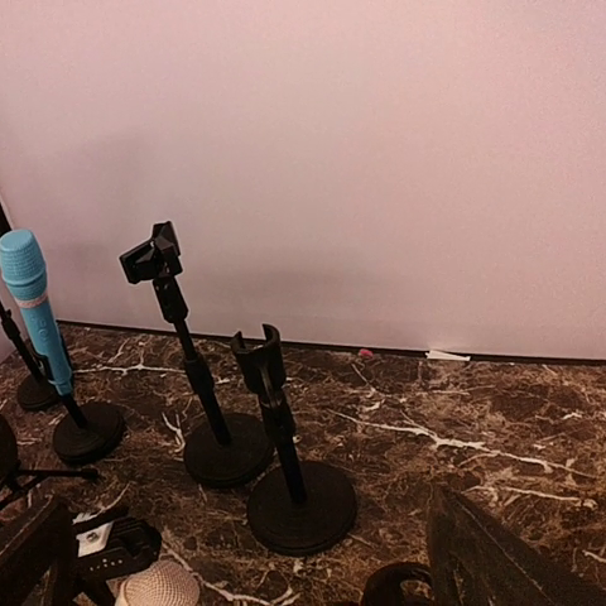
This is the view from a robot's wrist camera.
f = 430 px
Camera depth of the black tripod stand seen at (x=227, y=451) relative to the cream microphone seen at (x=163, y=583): farther.
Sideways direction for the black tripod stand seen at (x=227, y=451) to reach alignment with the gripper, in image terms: right.
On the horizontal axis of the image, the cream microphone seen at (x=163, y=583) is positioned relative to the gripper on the left.
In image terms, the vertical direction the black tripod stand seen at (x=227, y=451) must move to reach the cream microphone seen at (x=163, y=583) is down.
